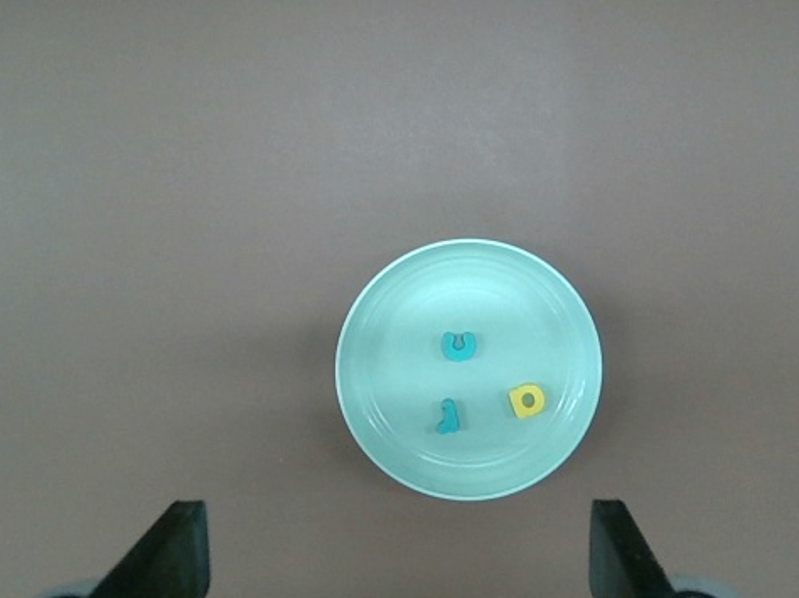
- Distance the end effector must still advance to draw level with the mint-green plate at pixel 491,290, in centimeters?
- approx. 33.8 centimeters
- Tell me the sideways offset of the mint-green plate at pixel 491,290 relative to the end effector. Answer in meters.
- right: 0.047 meters
